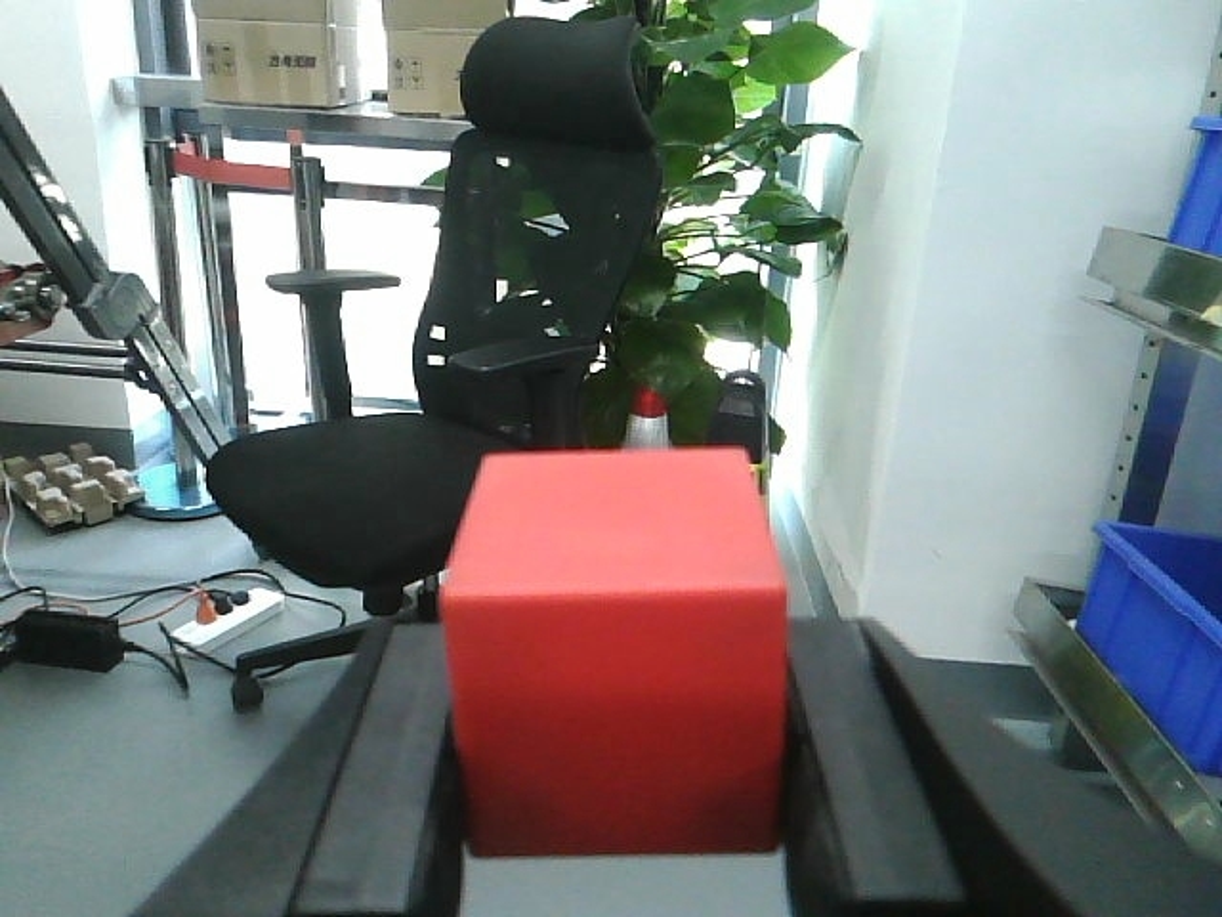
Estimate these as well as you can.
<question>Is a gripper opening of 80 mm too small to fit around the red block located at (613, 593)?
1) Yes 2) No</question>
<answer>2)</answer>
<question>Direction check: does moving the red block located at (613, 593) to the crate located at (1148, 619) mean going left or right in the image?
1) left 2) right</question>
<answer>2)</answer>
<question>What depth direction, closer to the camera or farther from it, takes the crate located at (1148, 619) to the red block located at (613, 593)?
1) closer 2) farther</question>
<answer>1)</answer>
